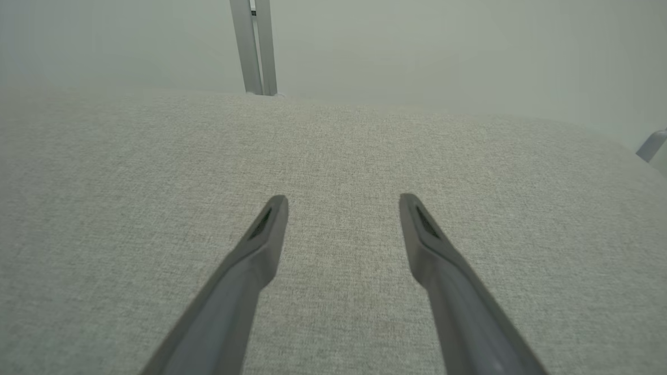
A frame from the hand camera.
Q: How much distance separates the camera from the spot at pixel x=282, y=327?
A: 139 millimeters
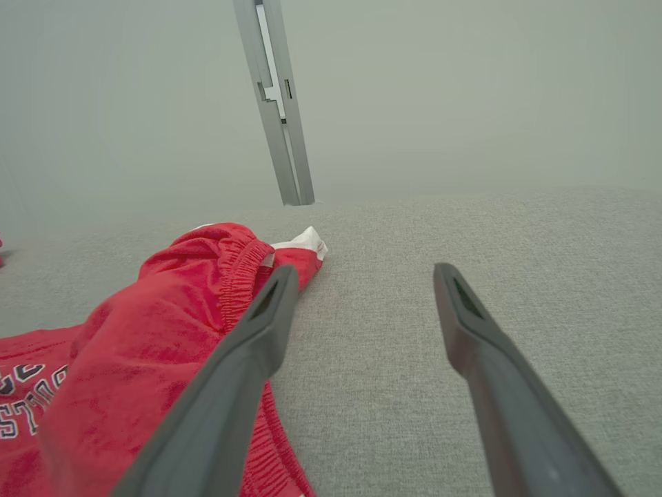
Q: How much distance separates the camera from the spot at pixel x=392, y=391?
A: 207 millimeters
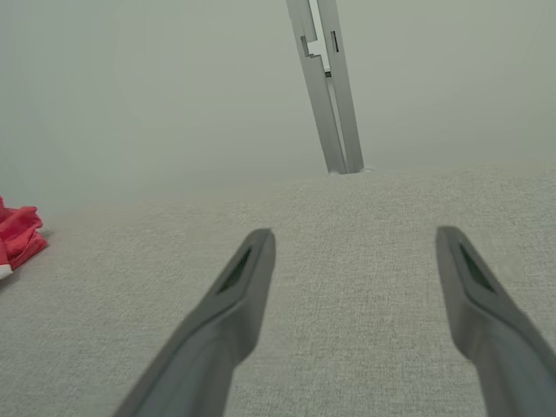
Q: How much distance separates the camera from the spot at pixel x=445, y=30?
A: 625 millimeters
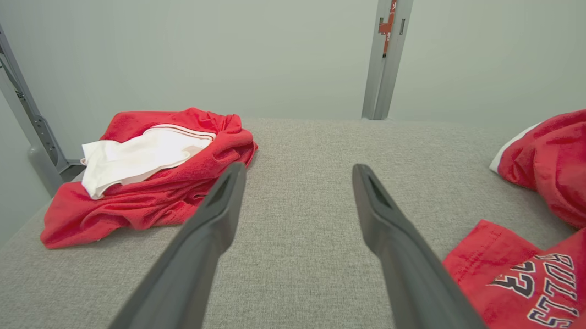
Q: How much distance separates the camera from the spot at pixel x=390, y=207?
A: 86 millimeters
